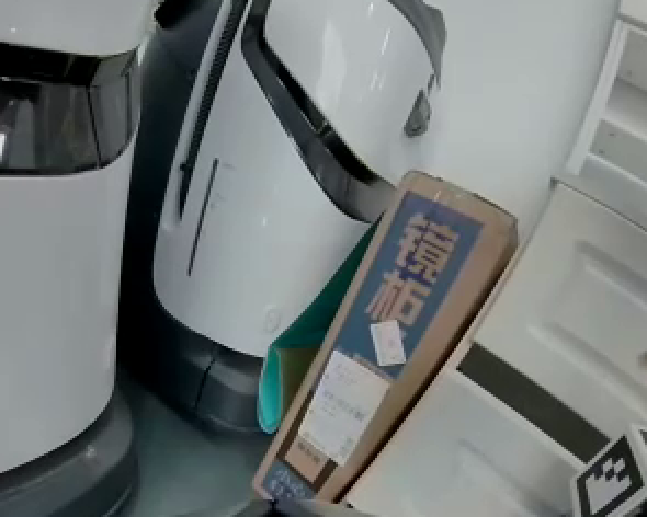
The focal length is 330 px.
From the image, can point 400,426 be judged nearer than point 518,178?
Yes

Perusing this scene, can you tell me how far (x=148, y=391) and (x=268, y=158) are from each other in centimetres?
63.7

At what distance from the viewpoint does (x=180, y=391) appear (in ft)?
2.223

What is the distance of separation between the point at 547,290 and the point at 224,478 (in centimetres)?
68.8

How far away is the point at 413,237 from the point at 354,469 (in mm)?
379

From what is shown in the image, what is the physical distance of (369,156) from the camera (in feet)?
2.100

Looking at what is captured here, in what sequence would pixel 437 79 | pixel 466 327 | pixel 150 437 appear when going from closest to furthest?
pixel 466 327 < pixel 150 437 < pixel 437 79

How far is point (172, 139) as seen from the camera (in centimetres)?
66.4

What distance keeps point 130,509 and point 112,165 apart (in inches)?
23.43

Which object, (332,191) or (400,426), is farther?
(332,191)

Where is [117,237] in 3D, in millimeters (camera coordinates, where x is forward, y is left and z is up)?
(345, 235, 34)

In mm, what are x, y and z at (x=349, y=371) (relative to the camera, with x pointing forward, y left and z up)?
(483, -43, -169)

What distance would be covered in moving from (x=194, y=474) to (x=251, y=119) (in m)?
0.726

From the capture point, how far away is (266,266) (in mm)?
621

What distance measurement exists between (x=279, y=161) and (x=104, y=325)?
1.299 ft

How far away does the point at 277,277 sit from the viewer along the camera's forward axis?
0.626m

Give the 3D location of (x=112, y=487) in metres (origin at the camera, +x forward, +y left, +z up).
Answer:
(0.354, 0.315, -0.335)

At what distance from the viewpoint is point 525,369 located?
14.70 inches

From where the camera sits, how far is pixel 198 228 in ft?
2.092

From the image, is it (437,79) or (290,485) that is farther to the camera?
(437,79)

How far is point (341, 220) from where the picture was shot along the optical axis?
638 mm

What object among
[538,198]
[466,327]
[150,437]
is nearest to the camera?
[466,327]

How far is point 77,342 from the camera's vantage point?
29.6cm
